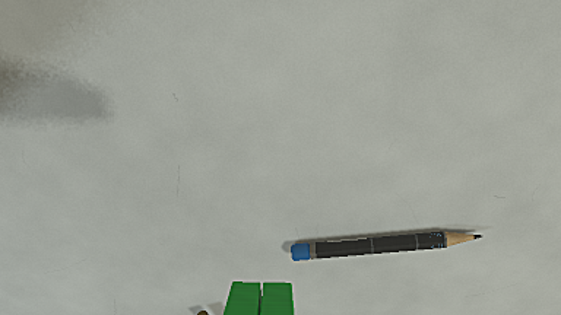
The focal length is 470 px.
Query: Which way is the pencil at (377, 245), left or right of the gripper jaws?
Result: right
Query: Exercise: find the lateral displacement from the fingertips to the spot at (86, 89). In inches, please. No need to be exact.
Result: left 3 inches
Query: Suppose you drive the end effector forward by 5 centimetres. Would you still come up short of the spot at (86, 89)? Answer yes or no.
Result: yes
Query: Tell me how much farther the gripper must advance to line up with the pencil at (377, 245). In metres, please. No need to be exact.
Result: 0.10 metres
